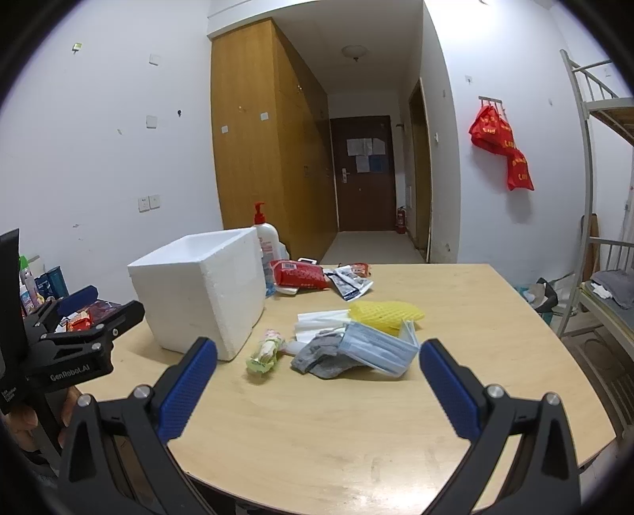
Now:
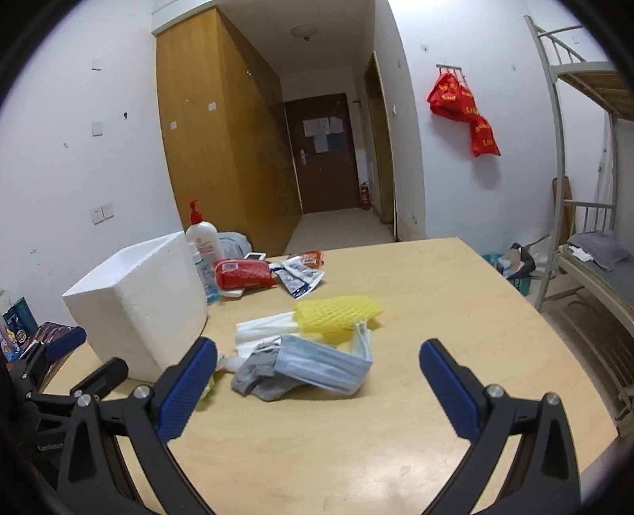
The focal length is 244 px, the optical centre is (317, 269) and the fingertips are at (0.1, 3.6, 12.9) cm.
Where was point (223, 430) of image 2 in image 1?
[283, 401]
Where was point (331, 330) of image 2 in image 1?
[382, 326]
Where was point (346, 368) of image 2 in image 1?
[398, 353]
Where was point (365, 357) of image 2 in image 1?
[414, 345]
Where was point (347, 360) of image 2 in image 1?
[399, 346]
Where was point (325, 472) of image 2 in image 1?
[375, 438]
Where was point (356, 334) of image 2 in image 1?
[404, 330]
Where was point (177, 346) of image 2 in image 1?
[239, 327]
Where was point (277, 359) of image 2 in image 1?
[342, 341]
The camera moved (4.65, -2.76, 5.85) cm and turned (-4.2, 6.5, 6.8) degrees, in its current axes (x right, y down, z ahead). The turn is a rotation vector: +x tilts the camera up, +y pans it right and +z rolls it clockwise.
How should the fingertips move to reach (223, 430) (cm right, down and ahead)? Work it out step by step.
Match in image 1: (283, 401)
Lens distortion: too large to triangulate
Depth: about 20.2 cm
Right of the camera: about -9.9 cm
Down from the camera: about 16.9 cm
From the fingertips = (right, down, depth) - fingertips = (-9.9, 16.9, 20.2) - (0.1, 3.6, 12.9) = (-10.0, 13.3, 7.3) cm
Would the fingertips close on that exact spot? no
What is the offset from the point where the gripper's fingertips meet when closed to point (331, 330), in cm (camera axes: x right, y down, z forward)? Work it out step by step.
Match in image 1: (382, 326)
Lens distortion: small
Without the rotation = (382, 326) rotated by (4.2, -6.5, -6.8) degrees = (357, 300)
Shift in y = 300 - 330 = -30 px
Pixels from centre = 300 - 269 = 31 px
Depth = (focal length * move down - pixels from centre * move ahead) / shift = (244 * (-2.76) - 31 * 5.85) / (-30) = (-673.44 - 181.35) / (-30) = -854.79 / (-30) = 28.5 cm
Right of the camera: about 1.6 cm
Down from the camera: about 7.3 cm
From the fingertips = (right, down, depth) - fingertips = (1.6, 7.3, 28.5) - (0.1, 3.6, 12.9) = (1.5, 3.7, 15.6) cm
Would the fingertips close on that exact spot? no
